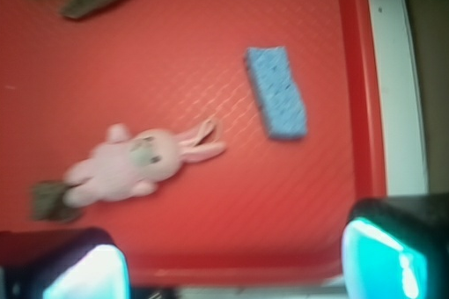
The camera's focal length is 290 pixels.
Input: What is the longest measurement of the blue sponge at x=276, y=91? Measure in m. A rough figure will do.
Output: 0.07 metres.
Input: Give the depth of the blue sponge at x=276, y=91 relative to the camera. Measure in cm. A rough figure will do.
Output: 20 centimetres.
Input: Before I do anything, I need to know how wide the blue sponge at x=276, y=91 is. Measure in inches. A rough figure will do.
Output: 1 inch.
